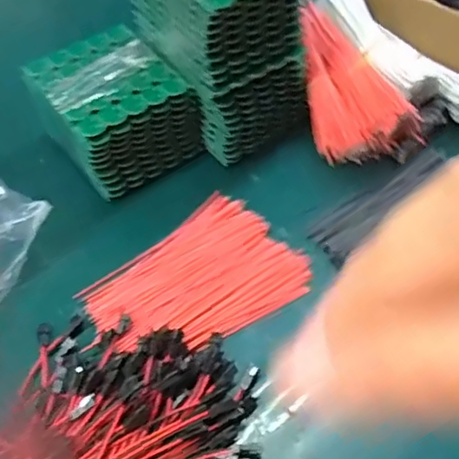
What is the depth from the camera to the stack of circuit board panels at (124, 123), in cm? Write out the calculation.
Edge pixels: (82, 40), (152, 181)
True size parallel to the image plane ≈ 13.5 cm
Size in the image = √((152 - 82)² + (181 - 40)²) = 157 px
Focal length ≈ 580 px
Distance from the camera = focal length × true size / size in the image = 580 × 13.5 / 157 = 49.9 cm
